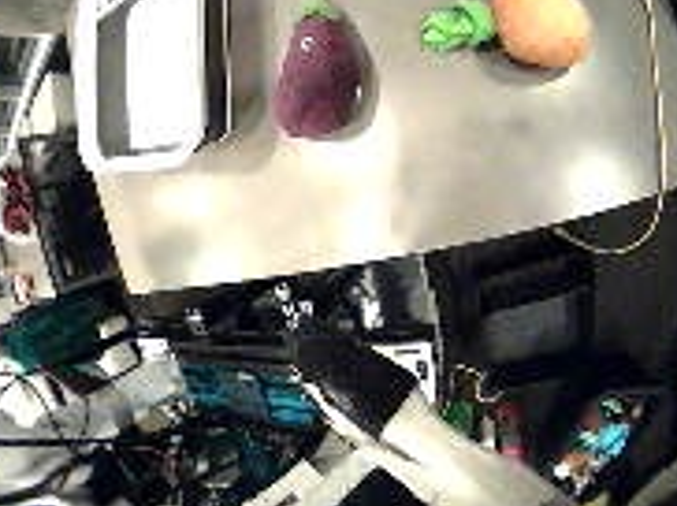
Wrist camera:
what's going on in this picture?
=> a toy-like eggplant, an orange vegetable with a green top and a white-rimmed container sit on a shiny grey table, with a clutter of cables and equipment beyond its edge.
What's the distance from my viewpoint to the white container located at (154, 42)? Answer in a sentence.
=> The camera is 340 mm from the white container located at (154, 42).
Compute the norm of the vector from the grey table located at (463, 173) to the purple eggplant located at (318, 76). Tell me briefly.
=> Somewhere around 183 mm.
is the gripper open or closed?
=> can't tell, no gripper jaws are clearly visible
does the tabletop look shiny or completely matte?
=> shiny, with bright glare spots
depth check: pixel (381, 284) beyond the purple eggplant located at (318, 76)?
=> yes
